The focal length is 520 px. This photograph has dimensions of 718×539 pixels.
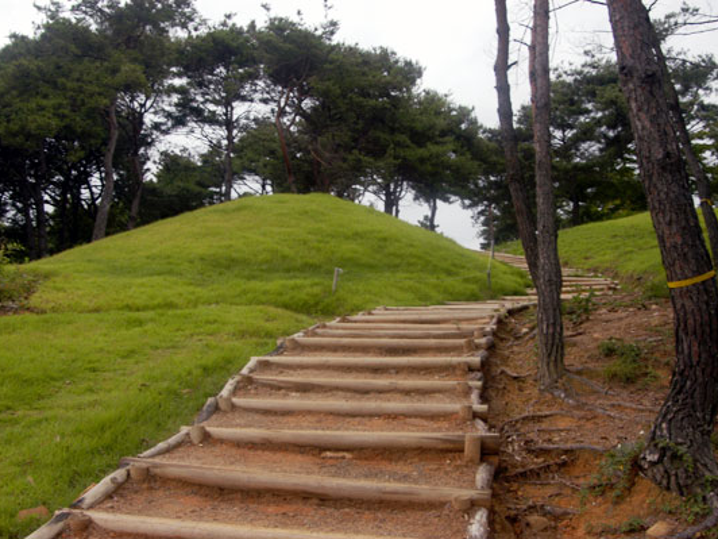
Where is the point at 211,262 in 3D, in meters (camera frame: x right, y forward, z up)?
(-3.69, 12.98, 0.17)

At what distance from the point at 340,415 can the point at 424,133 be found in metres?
25.4

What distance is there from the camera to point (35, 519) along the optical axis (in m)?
3.65

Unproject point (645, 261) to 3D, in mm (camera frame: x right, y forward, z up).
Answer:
(8370, 15148, 236)

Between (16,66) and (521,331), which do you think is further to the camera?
(16,66)

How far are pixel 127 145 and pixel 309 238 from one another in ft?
64.4

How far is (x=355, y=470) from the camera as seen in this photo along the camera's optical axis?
3.91 meters

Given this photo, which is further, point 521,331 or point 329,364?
point 521,331

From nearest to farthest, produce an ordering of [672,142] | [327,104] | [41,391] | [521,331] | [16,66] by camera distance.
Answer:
[672,142] < [41,391] < [521,331] < [16,66] < [327,104]

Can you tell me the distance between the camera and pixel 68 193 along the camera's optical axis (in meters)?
30.7

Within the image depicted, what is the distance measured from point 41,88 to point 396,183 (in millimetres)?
18518

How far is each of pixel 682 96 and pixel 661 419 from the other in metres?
29.4

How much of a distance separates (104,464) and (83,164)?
29369mm

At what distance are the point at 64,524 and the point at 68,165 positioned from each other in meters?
29.7

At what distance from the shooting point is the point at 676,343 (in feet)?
10.8

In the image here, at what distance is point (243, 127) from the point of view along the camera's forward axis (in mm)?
30188

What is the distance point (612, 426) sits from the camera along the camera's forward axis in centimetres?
422

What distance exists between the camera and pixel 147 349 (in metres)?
7.32

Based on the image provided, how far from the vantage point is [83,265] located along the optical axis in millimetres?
12368

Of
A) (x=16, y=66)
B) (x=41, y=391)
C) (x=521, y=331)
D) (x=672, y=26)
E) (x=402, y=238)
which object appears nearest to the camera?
(x=41, y=391)

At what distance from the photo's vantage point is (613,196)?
1252 inches

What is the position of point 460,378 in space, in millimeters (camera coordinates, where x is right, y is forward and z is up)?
(1072, 5461, -1150)
